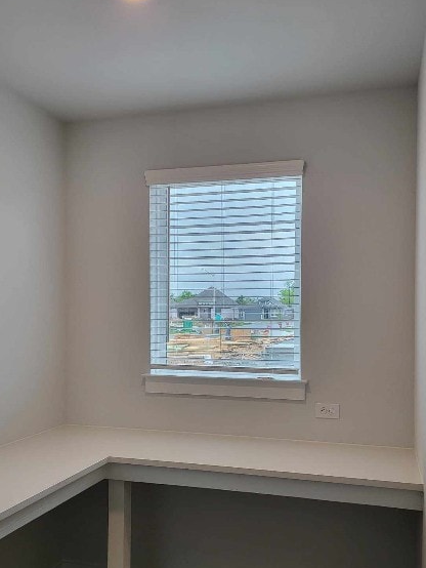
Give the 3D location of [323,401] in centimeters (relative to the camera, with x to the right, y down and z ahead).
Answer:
(57, 61, 295)

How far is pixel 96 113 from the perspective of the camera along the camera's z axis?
3.31 meters

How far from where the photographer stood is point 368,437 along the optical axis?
113 inches

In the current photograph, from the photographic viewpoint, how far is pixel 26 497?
2.08 meters

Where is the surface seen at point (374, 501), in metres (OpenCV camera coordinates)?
(0.68, 0.91, 2.35)

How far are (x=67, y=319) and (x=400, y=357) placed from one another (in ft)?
6.26

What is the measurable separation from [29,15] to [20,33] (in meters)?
0.16

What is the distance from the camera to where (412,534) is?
2771 millimetres

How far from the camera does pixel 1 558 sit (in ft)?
9.12

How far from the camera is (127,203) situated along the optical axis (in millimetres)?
3343

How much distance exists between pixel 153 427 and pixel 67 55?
1939 millimetres

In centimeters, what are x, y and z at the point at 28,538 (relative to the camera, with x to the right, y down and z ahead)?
(-99, 137, 300)

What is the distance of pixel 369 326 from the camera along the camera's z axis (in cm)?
291

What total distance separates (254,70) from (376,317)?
1.33 metres

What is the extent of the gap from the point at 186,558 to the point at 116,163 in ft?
7.45

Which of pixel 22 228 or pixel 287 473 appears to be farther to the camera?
pixel 22 228

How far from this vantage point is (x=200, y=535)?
10.1ft

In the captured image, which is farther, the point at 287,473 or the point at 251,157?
the point at 251,157

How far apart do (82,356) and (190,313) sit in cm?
72

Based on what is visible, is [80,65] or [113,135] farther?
[113,135]

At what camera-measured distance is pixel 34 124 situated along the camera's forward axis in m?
3.19
